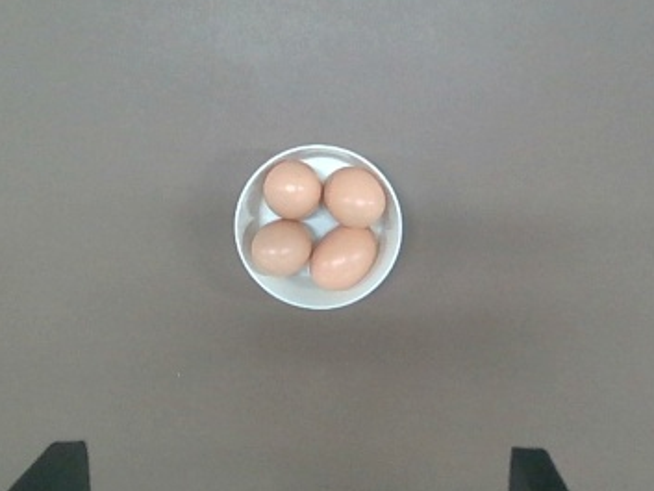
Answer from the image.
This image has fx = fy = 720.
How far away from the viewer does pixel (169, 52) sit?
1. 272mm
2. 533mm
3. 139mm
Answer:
2
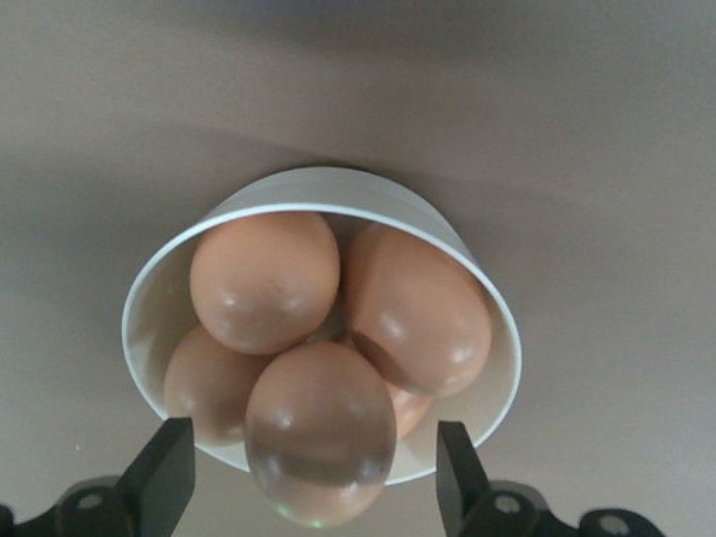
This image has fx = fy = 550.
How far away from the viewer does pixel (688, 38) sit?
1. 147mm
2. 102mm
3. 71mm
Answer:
1
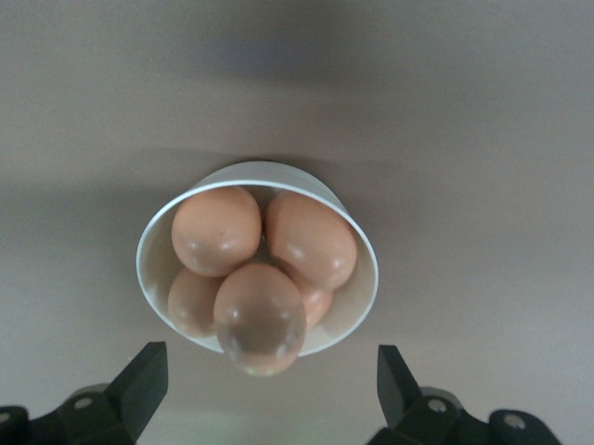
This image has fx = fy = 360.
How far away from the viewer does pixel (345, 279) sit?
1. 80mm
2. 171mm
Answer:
2
